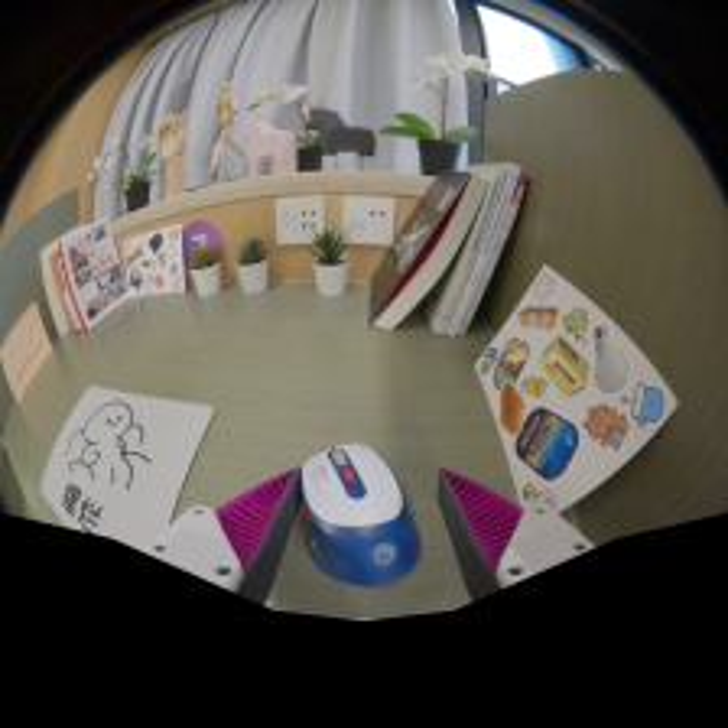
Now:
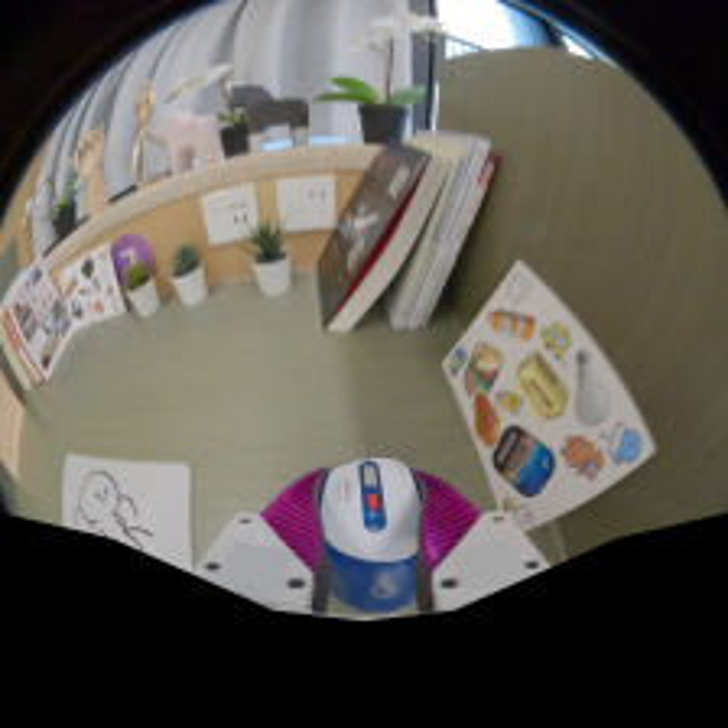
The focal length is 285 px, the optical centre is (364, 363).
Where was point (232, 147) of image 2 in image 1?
[306, 164]
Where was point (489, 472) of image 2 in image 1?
[511, 460]
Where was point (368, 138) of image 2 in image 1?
[426, 170]
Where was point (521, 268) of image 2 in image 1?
[546, 270]
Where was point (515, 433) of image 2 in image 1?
[538, 416]
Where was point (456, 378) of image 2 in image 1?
[487, 375]
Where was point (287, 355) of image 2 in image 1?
[332, 340]
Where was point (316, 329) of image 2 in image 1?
[362, 325]
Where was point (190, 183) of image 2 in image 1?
[266, 186]
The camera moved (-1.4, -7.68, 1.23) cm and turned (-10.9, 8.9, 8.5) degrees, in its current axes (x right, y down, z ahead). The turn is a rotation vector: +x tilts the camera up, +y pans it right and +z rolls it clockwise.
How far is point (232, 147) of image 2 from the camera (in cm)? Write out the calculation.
Same point in image 1: (306, 164)
Lens distortion: too large to triangulate
Depth ≈ 42.6 cm
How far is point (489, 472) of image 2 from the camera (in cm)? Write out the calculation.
Same point in image 1: (511, 460)
Lens distortion: too large to triangulate
Depth ≈ 23.2 cm
